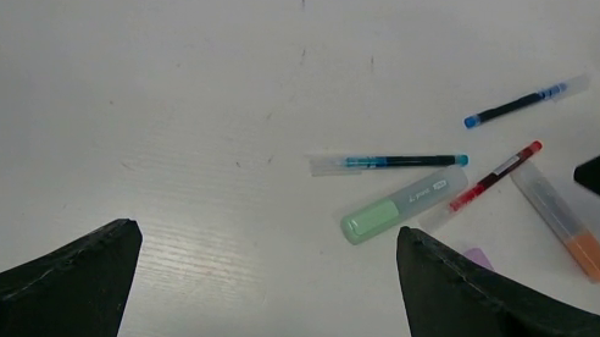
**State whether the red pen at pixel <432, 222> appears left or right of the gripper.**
right

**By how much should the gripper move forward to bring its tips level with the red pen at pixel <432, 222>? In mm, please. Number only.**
150

